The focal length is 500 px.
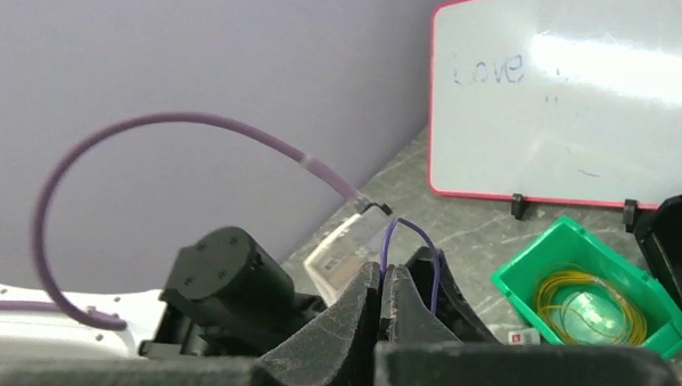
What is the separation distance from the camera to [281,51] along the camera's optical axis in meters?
0.777

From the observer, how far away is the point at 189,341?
0.390 metres

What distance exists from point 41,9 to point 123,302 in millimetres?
400

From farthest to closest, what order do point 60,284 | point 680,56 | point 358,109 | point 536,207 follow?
point 358,109
point 60,284
point 536,207
point 680,56

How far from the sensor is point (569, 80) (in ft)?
2.036

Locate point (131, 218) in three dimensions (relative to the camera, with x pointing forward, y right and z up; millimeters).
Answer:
(767, -303, -38)

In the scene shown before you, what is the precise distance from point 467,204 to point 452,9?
0.300 metres

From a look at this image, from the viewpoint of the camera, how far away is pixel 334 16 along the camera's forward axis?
794mm

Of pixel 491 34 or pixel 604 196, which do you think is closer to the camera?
pixel 604 196

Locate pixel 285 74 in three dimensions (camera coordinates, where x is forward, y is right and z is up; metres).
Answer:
(0.793, -0.083, 0.183)

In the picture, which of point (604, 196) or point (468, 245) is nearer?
point (604, 196)

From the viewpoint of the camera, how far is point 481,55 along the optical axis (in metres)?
0.719

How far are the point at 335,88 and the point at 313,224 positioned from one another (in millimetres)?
250

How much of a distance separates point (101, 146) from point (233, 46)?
225mm

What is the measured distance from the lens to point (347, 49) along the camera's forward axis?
2.706 feet

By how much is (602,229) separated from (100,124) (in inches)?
26.62

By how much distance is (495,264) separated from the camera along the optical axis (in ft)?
2.168

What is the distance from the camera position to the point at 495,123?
0.704m

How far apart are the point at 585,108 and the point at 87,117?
0.647m

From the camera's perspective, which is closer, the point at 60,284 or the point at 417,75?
the point at 60,284

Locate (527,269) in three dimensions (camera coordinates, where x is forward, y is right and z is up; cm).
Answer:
(57.0, 22.5, -9.2)

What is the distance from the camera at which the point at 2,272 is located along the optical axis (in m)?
0.712

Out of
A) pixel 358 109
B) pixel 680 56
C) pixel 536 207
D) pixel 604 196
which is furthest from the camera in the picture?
pixel 358 109
